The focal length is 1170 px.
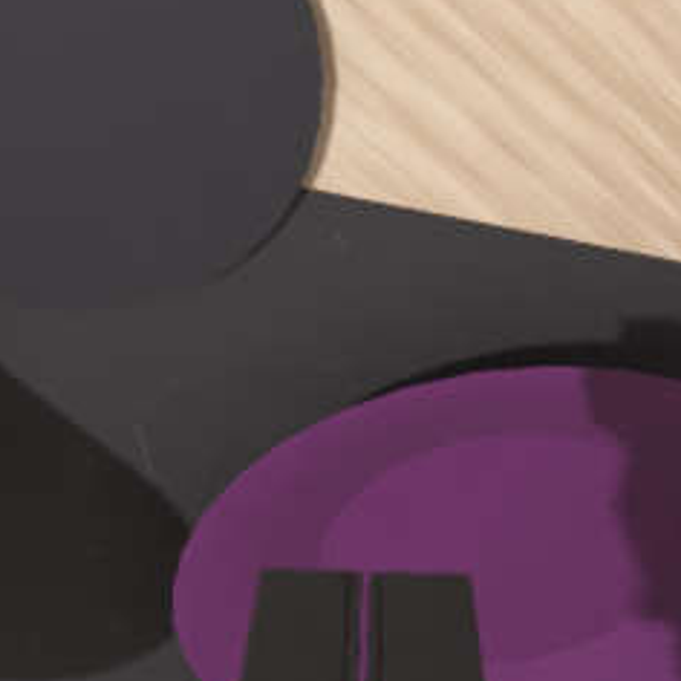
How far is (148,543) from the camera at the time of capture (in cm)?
29.3

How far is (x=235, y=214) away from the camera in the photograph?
22.5 centimetres

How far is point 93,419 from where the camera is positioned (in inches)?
10.41

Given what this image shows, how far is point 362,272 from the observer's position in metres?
0.240

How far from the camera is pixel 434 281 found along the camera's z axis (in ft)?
0.792

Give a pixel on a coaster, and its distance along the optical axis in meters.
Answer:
(27, 36), 0.202 meters

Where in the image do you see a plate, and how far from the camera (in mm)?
[564,538], 290 mm

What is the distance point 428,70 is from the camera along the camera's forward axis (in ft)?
0.698

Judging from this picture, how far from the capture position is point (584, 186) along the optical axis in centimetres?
22.9

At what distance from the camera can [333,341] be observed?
251 mm
